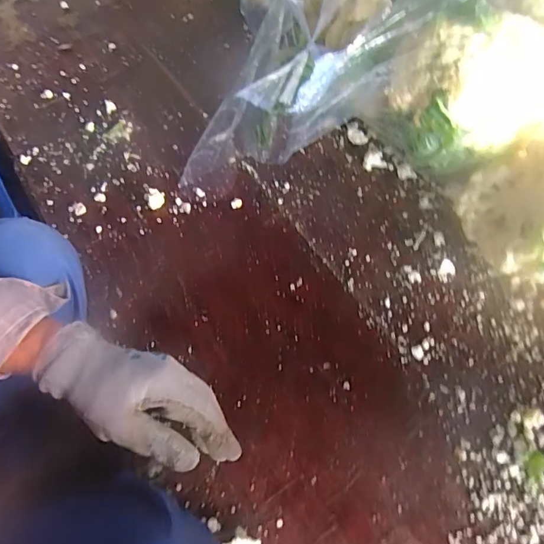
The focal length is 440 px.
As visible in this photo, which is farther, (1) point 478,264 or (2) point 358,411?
(1) point 478,264

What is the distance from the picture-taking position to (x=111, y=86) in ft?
2.313

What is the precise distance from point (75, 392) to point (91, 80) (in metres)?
0.575

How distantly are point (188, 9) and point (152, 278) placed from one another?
1.865 feet

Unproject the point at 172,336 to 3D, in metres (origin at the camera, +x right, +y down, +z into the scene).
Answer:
(-0.112, 0.070, 0.492)

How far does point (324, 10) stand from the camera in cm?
55.2

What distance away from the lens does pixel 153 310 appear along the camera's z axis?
1.667 feet

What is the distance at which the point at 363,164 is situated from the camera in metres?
0.593

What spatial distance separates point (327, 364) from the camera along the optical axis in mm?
472

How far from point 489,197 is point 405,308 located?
0.157 m

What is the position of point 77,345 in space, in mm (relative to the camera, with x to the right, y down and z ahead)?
(-157, 58, 352)

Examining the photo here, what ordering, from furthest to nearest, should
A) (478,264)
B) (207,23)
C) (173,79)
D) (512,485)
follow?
(207,23) > (173,79) > (478,264) > (512,485)

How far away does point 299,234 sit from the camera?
55.5 centimetres

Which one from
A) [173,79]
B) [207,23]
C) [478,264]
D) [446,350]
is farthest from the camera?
[207,23]

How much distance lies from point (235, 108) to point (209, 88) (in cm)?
10.8

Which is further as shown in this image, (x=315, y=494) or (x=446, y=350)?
(x=446, y=350)

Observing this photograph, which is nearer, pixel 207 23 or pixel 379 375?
pixel 379 375

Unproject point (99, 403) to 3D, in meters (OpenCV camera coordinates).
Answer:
(-0.134, 0.100, 0.340)

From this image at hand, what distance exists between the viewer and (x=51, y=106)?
681 mm

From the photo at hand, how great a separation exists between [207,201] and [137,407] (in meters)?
0.311

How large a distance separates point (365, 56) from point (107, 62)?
0.488m

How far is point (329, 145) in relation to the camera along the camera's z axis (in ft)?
2.045

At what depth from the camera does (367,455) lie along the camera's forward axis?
43.0 cm
